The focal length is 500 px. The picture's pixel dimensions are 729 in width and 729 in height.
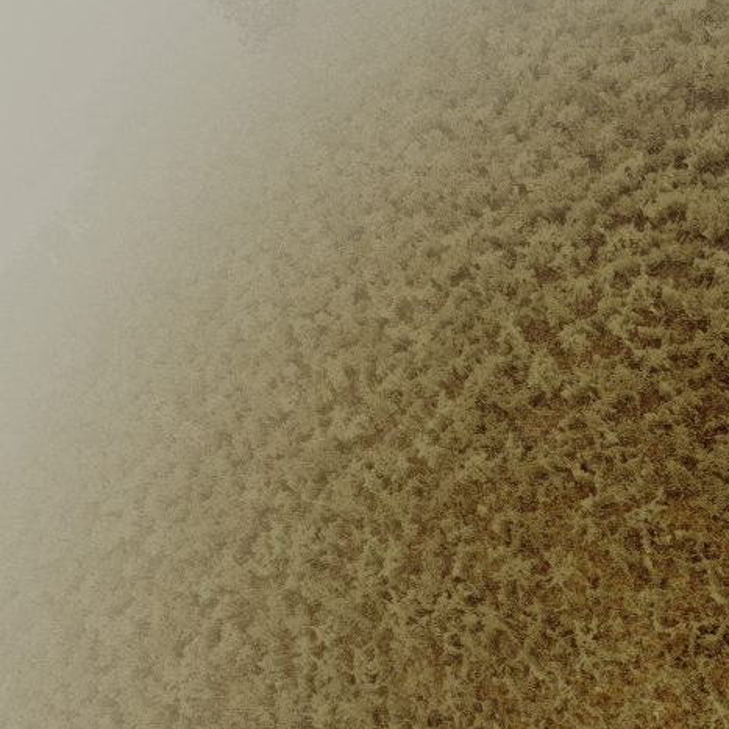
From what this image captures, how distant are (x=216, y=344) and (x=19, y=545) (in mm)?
8726

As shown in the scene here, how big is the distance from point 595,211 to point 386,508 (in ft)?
19.8

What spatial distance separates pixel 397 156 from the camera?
1268cm

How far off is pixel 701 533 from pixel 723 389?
6.10 ft

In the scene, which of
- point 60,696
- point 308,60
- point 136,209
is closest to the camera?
point 60,696

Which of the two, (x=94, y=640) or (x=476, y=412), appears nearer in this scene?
(x=476, y=412)

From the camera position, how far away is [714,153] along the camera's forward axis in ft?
26.0

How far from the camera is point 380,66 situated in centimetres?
1502

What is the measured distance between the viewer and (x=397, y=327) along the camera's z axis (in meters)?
10.0

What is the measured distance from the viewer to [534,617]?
6560 millimetres

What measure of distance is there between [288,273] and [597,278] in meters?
7.66

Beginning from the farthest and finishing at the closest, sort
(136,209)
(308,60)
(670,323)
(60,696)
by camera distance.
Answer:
(136,209) > (308,60) > (60,696) > (670,323)

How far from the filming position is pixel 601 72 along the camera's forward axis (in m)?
9.81

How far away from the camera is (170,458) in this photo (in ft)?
38.8

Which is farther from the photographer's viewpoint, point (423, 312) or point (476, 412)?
point (423, 312)

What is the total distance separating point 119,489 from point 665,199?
1316 centimetres

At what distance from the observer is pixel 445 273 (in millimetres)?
9795

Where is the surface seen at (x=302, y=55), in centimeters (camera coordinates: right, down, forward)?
(-259, -1272, 1953)

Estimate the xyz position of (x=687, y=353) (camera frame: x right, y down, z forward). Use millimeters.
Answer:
(4070, -170, 6712)

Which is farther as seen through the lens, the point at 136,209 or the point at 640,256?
the point at 136,209

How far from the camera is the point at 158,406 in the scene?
13.9m
